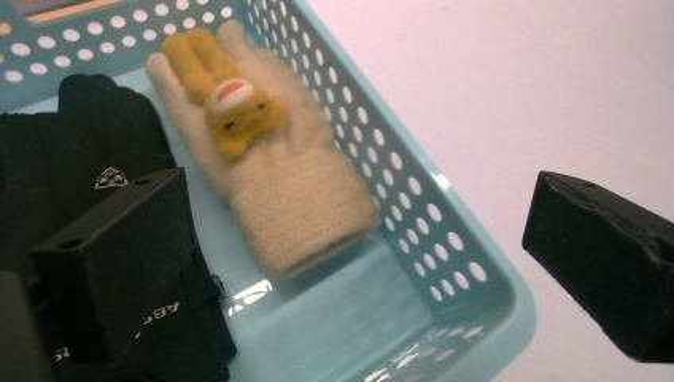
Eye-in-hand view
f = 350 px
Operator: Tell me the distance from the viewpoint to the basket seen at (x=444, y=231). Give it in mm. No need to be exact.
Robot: 152 millimeters
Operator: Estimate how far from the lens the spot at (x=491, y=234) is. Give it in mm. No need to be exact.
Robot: 225 millimeters
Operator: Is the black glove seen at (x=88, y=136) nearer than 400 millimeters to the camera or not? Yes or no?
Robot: yes
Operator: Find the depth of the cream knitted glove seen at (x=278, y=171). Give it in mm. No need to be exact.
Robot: 185 millimeters
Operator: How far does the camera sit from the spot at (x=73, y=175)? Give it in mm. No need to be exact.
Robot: 177 millimeters
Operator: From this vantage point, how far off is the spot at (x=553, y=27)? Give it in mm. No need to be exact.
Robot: 323 millimeters
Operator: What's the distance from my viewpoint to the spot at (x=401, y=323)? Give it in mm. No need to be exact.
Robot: 193 millimeters
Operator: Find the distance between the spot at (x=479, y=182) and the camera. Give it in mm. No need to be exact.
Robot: 241 millimeters
